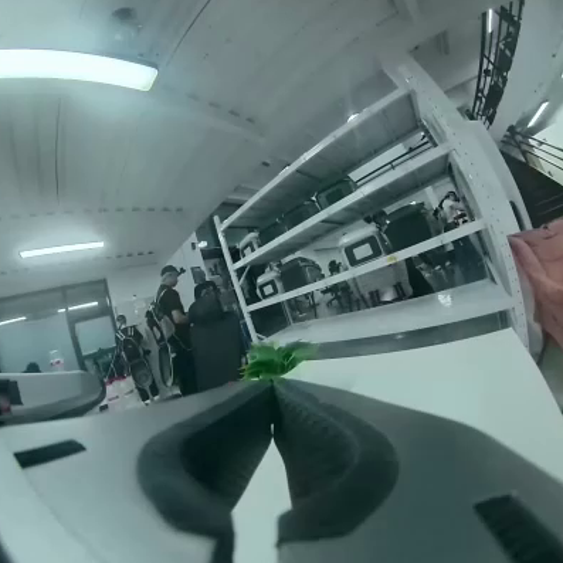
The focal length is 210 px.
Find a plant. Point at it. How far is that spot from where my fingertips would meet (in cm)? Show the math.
Where the fingertips would meet: pixel (258, 375), depth ≈ 10.7 cm
Plant: pixel (275, 358), depth ≈ 45.5 cm
Ahead = object depth − fingertip depth = 45.5 − 10.7 = 34.8 cm
Right of the fingertips ≈ 1.7 cm
Down from the fingertips ≈ 13.0 cm
Total distance = √(ahead² + right² + down²) = √(34.8² + 1.7² + 13.0²) = 37.2 cm
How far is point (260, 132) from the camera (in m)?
2.069
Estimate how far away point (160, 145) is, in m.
1.842
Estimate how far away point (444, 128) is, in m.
0.754
